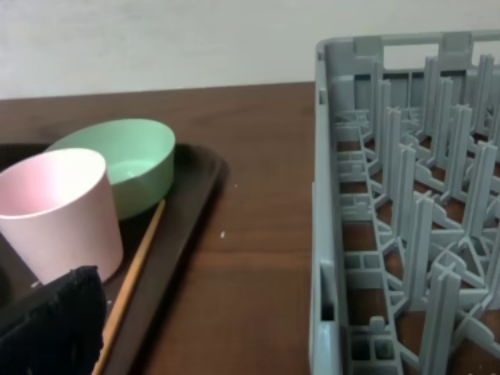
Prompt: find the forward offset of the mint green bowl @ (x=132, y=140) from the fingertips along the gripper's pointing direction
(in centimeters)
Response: 32.3 cm.

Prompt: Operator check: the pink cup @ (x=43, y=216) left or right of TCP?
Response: Left.

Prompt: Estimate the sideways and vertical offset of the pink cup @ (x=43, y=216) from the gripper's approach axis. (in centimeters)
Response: Left 15.6 cm / down 7.3 cm.

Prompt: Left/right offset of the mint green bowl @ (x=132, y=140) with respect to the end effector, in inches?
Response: Left 7.0 in.

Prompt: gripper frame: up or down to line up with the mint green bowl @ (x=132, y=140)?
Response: Down.

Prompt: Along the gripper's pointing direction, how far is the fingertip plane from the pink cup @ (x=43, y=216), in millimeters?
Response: 138 mm.

